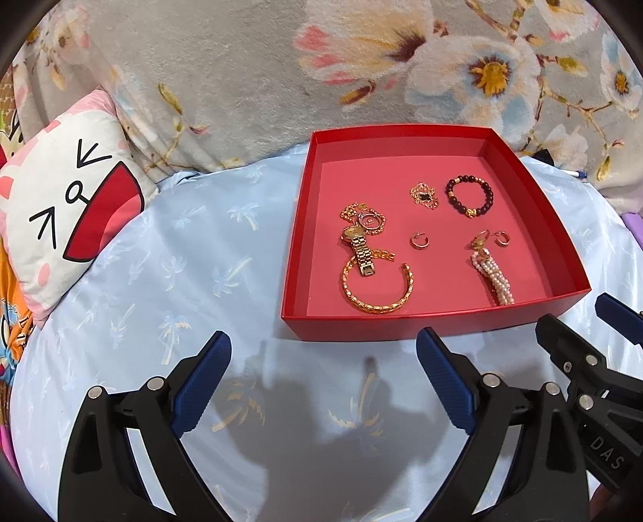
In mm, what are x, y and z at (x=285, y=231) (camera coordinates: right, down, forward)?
(-38, -32, 262)

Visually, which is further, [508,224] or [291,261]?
[508,224]

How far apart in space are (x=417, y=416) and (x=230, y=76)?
43.5cm

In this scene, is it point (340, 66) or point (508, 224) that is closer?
point (508, 224)

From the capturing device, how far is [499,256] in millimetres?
192

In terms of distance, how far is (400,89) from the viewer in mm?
270

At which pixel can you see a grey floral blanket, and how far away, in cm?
(322, 64), 24.9 cm

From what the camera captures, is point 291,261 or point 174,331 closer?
point 291,261

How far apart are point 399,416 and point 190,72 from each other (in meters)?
0.467

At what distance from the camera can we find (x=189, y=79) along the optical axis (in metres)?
0.257

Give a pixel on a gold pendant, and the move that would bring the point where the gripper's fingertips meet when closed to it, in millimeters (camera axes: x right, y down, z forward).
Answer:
(424, 195), offset (112, -106, 117)

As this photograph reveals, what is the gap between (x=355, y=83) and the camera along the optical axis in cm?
27.1

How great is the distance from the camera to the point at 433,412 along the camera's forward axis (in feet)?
0.431

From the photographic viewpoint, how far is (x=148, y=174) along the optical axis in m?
0.406

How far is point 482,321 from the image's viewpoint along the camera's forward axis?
140 millimetres

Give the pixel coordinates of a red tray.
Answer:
(436, 324)

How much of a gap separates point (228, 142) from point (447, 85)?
353 millimetres

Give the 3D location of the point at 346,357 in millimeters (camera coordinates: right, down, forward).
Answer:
(18, 70, 170)

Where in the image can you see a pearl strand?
(494,276)

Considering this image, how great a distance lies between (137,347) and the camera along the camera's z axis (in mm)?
187

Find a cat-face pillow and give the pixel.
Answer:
[60, 213]

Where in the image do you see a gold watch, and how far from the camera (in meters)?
[359,249], 0.209 meters

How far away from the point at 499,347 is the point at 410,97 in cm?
32.5
